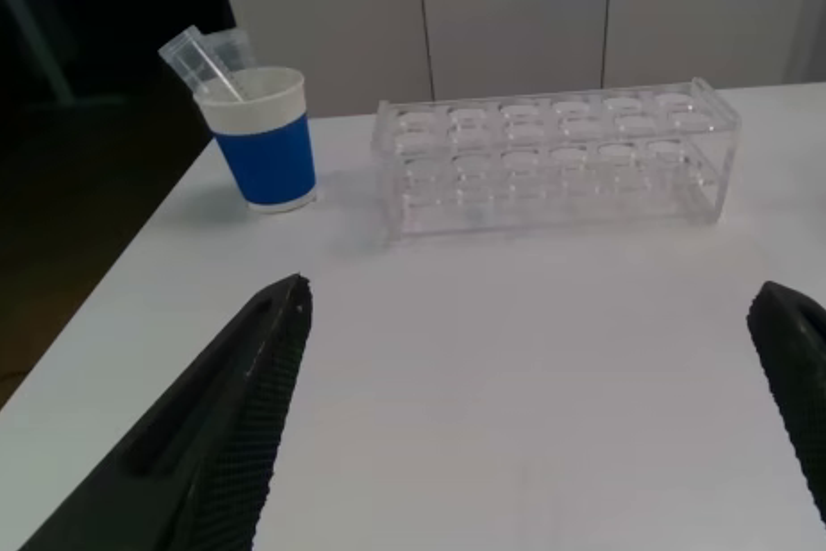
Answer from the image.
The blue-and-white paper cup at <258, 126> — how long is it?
0.105 m
